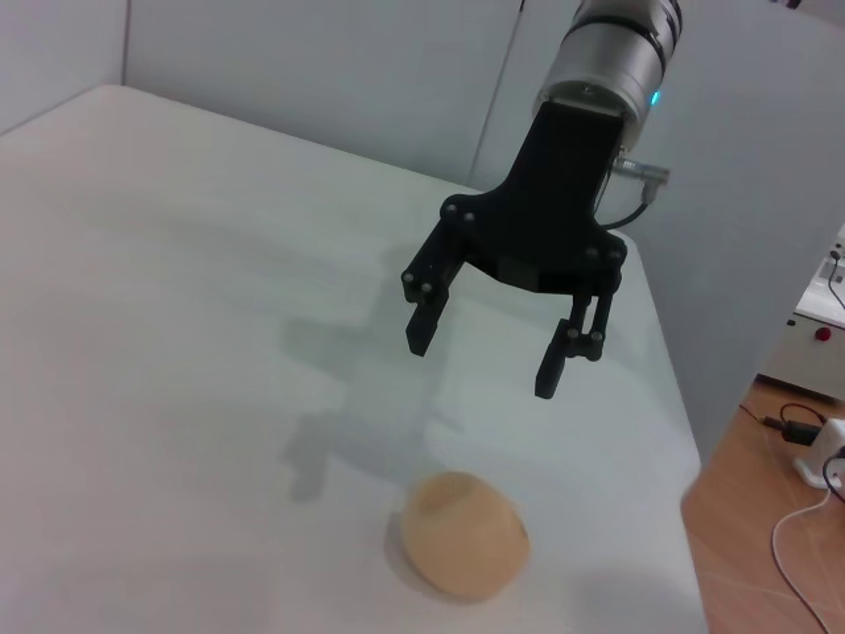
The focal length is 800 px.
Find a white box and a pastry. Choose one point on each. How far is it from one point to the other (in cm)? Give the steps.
White box: pixel (824, 330), depth ≈ 187.7 cm
Pastry: pixel (465, 535), depth ≈ 38.5 cm
Offset in the image plane ≈ 92.7 cm
Depth offset = 187.7 − 38.5 = 149.2 cm
Total distance = √(offset in the image plane² + depth offset²) = √(92.7² + 149.2²) = 175.7 cm
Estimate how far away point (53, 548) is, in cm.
36.0
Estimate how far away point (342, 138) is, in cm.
88.2
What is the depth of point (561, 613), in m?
0.404
